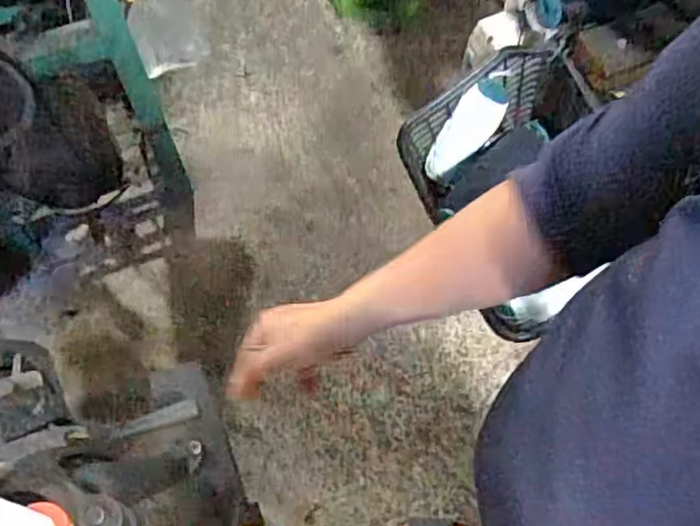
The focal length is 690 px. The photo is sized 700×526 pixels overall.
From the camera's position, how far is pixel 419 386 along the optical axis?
54.64 inches

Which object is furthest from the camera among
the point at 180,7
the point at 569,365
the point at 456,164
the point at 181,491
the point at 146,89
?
the point at 146,89

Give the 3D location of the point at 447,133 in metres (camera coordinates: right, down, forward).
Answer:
(0.126, -0.166, 0.901)

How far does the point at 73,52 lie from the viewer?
115.8cm

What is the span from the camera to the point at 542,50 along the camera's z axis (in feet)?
2.974

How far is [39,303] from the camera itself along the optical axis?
1474mm

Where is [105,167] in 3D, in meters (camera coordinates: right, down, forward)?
(-0.485, -0.189, 1.391)

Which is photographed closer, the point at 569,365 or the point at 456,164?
the point at 569,365

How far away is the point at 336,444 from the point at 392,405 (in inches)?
5.34

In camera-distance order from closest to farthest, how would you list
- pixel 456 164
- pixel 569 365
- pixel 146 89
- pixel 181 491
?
pixel 569 365 < pixel 181 491 < pixel 456 164 < pixel 146 89

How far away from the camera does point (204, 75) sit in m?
1.605

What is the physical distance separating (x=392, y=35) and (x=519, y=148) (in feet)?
3.106

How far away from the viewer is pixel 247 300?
4.564 ft

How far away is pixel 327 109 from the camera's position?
147.7 cm

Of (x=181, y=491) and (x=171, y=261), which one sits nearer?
(x=181, y=491)

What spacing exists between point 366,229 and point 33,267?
0.709 m

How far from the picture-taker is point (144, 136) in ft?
4.576

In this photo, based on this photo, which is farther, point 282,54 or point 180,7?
point 282,54

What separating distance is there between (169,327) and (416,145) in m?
0.765

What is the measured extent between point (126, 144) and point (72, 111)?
0.147m

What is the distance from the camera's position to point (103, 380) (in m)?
1.362

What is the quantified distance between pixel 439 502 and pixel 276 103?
974mm

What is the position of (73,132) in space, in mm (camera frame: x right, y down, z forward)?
(-510, -238, 1292)
